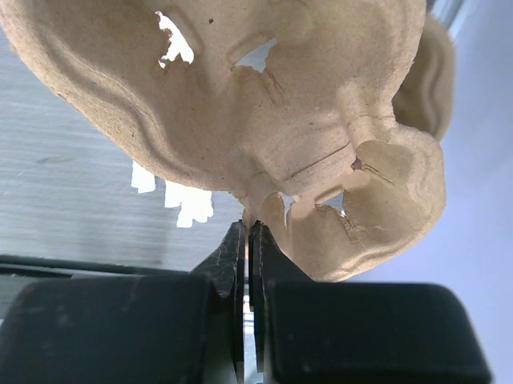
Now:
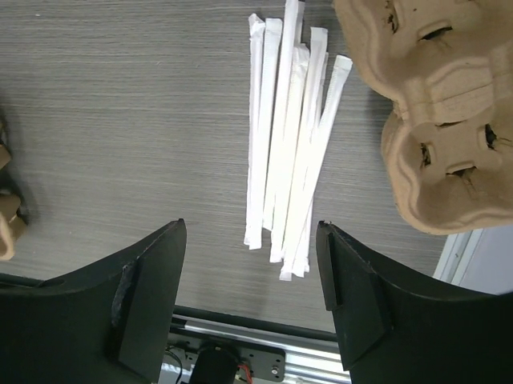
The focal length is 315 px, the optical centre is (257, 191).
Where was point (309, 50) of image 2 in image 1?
out of view
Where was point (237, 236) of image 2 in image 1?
[123, 176]
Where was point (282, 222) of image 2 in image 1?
hidden
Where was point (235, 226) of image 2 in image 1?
[119, 164]
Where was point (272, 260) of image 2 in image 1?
[167, 204]
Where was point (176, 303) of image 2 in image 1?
[57, 257]
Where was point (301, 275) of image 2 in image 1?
[203, 220]
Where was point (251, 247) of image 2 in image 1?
[141, 190]
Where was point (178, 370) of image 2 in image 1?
hidden
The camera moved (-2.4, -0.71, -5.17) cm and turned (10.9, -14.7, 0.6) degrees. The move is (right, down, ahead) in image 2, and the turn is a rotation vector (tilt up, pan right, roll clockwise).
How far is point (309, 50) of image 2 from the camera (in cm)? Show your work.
Same point in image 1: out of view, so can't triangulate
Estimated depth ≈ 26.2 cm
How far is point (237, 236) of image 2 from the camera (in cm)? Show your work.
Same point in image 1: (123, 176)
Lens distortion: small
Corrected for the turn = (123, 176) rotated by (-10.9, 14.7, -0.6) degrees = (210, 236)
Disparity in x = 210 - 237 = -27 px
Pixels from centre = 210 - 257 = -47 px
Depth = (focal length * move right - pixels from centre * move ahead) / disparity = (315 * (-2.4) - (-47) * (-5.17)) / (-27) = (-756 - 242.99) / (-27) = -998.99 / (-27) = 37.0 cm
